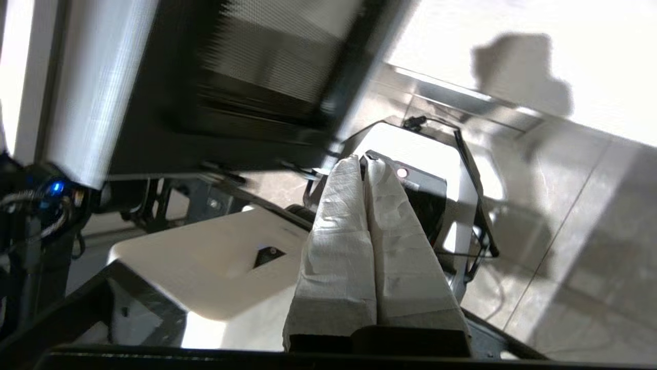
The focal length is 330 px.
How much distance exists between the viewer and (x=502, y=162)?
103.6 cm

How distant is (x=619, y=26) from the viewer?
0.291m

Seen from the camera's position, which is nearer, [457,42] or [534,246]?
[457,42]

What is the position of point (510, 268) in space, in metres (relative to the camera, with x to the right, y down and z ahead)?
(0.604, 0.277, 1.095)

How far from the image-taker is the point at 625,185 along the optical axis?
903 mm

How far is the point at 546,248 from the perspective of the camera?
1.027 metres

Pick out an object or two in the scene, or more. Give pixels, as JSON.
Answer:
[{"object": "open door", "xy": [231, 76]}]

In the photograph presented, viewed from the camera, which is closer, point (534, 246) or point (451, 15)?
point (451, 15)

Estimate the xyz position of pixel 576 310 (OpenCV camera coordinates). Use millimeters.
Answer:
(777, 394, 1026)

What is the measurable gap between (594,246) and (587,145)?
0.993ft

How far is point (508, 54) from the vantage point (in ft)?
1.070

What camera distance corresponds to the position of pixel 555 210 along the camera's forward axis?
994mm

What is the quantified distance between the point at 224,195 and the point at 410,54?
1.100 ft

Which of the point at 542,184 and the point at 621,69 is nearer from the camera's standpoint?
the point at 621,69

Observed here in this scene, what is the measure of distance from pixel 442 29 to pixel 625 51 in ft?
0.528

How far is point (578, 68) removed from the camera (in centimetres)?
30.5

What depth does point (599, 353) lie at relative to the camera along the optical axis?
101.9 cm

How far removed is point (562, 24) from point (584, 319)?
1078mm
